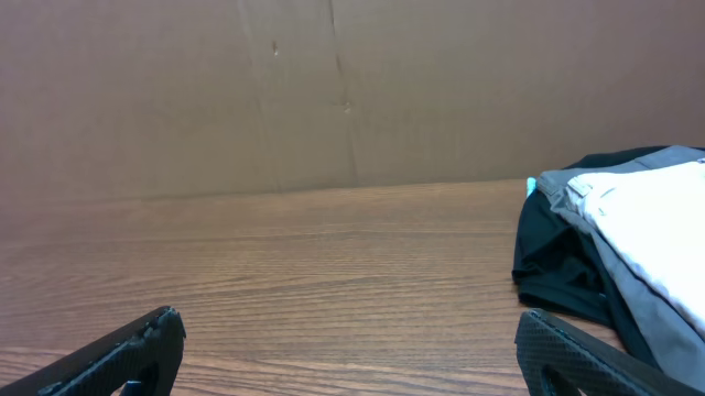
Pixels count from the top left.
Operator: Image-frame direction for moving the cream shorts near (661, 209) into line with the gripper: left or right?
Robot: left
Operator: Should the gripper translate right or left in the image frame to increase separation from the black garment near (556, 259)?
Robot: left
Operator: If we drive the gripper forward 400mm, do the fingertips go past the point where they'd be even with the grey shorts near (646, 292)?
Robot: yes
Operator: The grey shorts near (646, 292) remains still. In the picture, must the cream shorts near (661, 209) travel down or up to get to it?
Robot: down
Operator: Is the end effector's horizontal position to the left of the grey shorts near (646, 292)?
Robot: yes
